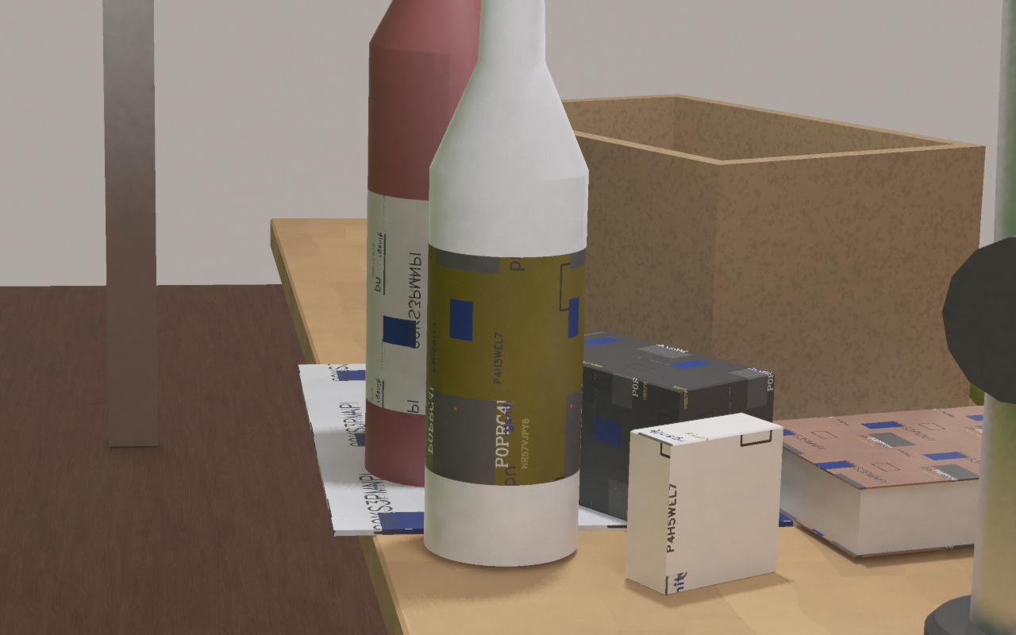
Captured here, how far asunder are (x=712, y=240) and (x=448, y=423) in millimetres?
234

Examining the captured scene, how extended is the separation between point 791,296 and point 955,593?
10.13 inches

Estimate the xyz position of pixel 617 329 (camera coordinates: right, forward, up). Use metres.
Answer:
(0.064, 1.320, -0.007)

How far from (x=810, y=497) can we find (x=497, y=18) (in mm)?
297

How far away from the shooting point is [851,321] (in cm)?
130.0

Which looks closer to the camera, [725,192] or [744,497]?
[744,497]

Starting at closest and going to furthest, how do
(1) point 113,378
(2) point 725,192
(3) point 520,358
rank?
1. (3) point 520,358
2. (2) point 725,192
3. (1) point 113,378

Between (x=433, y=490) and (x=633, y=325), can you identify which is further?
(x=633, y=325)

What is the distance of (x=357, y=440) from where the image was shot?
1300mm

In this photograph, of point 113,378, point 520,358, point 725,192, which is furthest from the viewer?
point 113,378

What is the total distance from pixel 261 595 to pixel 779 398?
2.23m

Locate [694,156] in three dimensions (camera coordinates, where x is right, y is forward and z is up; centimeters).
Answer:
(10.4, 125.6, 8.9)

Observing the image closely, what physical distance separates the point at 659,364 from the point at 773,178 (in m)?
0.15

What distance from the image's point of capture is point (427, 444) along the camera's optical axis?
3.591ft

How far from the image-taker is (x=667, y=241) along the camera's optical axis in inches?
50.04

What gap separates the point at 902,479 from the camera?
1113 mm

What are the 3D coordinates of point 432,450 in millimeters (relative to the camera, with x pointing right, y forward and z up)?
(-36, 1087, -64)

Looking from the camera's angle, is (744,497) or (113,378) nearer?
(744,497)

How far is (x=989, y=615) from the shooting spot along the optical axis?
2.965 feet

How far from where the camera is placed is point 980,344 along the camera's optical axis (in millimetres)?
873

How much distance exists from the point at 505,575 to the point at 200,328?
4266mm

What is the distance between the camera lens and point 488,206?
104.4 cm

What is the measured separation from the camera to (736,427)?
1.07 m
